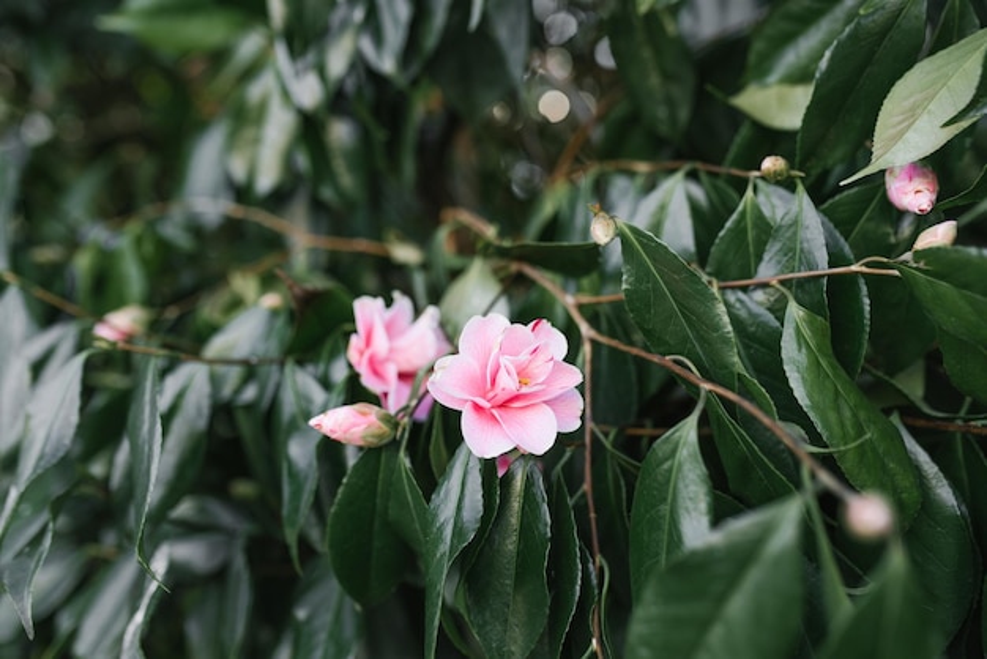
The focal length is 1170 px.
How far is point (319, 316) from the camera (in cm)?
63.5
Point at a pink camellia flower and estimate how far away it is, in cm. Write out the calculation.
Location: (510, 385)
Edge pixels: (450, 355), (577, 426)
Size in pixels = √((577 - 450)² + (426 - 355)²) = 145 px
Actual size ≈ 6.4 cm
Distance from the camera = focal length × actual size / size in pixels = 1170 × 6.4 / 145 = 51.6 cm
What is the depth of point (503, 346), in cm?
51.9
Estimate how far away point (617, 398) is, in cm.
60.3
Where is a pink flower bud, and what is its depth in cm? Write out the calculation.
Location: (357, 424)
Edge pixels: (309, 421), (394, 428)
Size in pixels = √((394 - 309)² + (428 - 421)²) = 85 px
Actual size ≈ 4.0 cm
Distance from the camera = focal length × actual size / size in pixels = 1170 × 4.0 / 85 = 55.1 cm
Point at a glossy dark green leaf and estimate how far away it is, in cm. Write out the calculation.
Location: (940, 546)
Edge pixels: (899, 421), (943, 648)
Size in pixels = √((943 - 899)² + (648 - 421)²) = 231 px
Actual size ≈ 10.1 cm
Distance from the camera = focal length × actual size / size in pixels = 1170 × 10.1 / 231 = 51.2 cm
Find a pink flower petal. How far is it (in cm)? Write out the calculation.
Location: (528, 426)
Edge pixels: (491, 410), (554, 439)
Size in pixels = √((554 - 491)² + (439 - 410)²) = 69 px
Actual size ≈ 3.0 cm
Distance from the camera = focal length × actual size / size in pixels = 1170 × 3.0 / 69 = 50.9 cm
